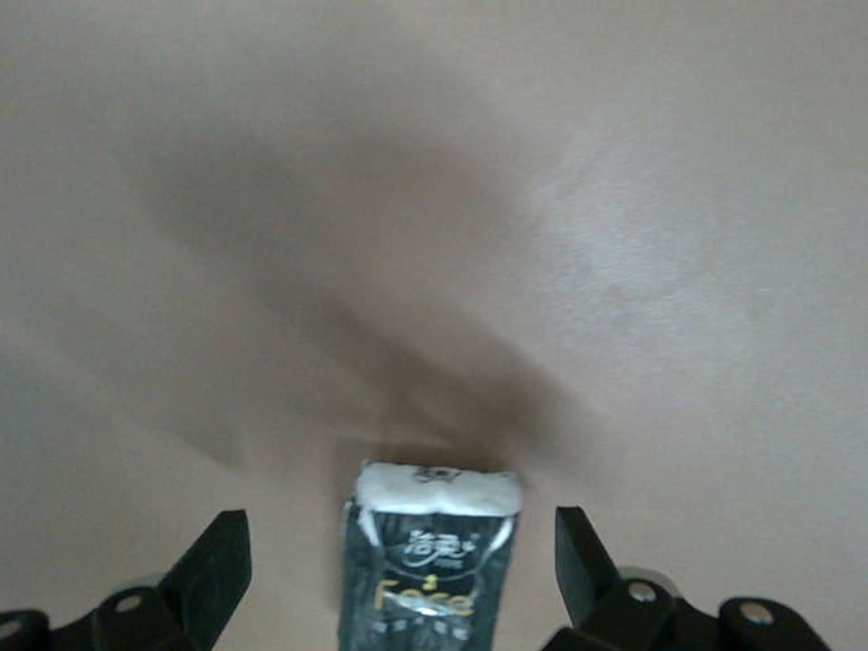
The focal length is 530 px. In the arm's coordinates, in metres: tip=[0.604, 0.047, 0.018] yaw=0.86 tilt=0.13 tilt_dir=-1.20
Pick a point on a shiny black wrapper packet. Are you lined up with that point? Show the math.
Shiny black wrapper packet: pixel (427, 559)
Where the gripper would land: (402, 518)
Gap right in the image ≈ 0.008 m
Gap up in the image ≈ -0.009 m
Image right, in the arm's axes = (cos(yaw), sin(yaw)) = (cos(0.86), sin(0.86)) = (0.652, 0.758)
Image up, in the arm's axes = (-sin(yaw), cos(yaw)) = (-0.758, 0.652)
Move = gap right × image right + gap up × image up = 0.008 × (0.652, 0.758) + (-0.009) × (-0.758, 0.652) = (0.012, 0.000) m
Goal = tip + move = (0.604, 0.047) + (0.012, 0.000) = (0.616, 0.047) m
Length of the move = √(0.012² + 0.000²) = 0.012 m
Lined up (within 0.02 m)? 0.012 < 0.02, so yes
